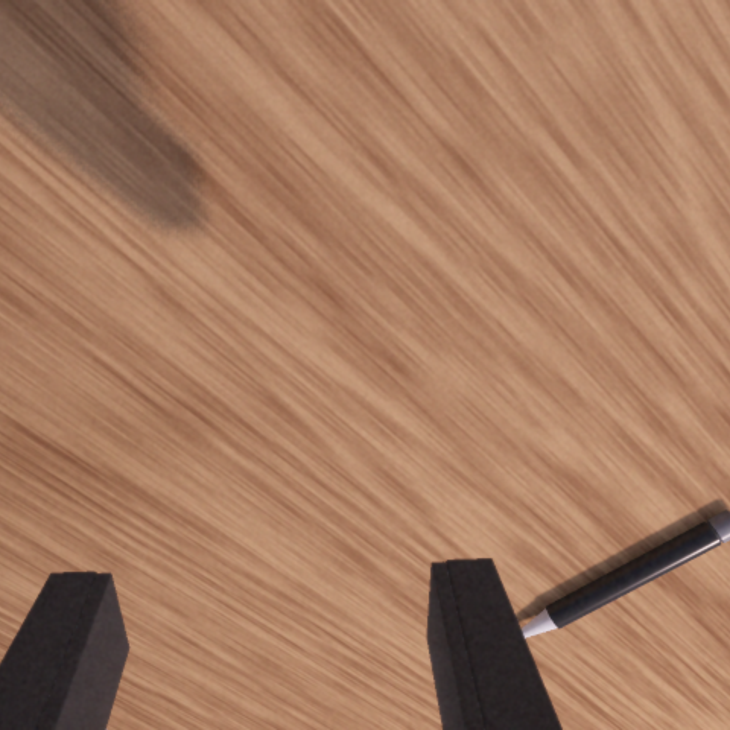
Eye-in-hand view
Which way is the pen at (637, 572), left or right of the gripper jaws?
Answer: For the pen at (637, 572), it's right.
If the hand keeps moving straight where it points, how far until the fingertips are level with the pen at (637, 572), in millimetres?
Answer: 78 millimetres forward.
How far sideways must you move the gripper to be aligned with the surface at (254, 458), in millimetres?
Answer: For the surface at (254, 458): 12 millimetres left.
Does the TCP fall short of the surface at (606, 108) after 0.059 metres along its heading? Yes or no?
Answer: yes
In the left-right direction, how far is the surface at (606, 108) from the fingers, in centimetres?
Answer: 7.6 centimetres right or so.
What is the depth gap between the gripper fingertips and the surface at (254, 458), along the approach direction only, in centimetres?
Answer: Something like 8.3 centimetres.
